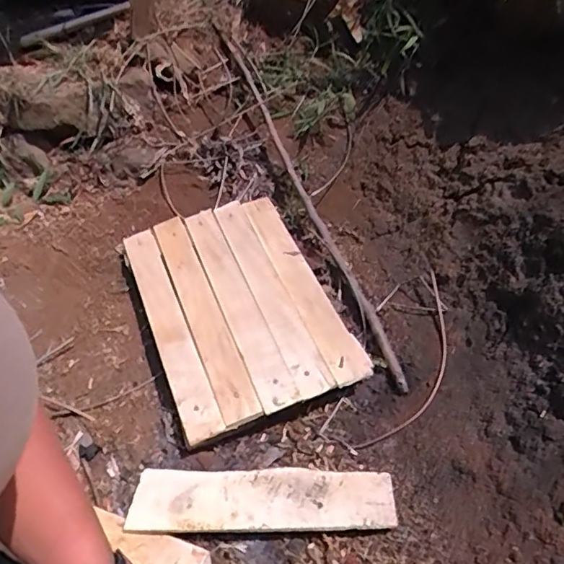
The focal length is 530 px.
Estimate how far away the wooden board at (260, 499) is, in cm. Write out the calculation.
Edge pixels: (131, 501), (394, 499)
Physical span: about 32.2 cm
Apparent span = sqrt((394 - 131)^2 + (501 - 499)^2) = 263 px
Depth = focal length * physical span / apparent span = 530 * 32.2 / 263 = 64.9 cm
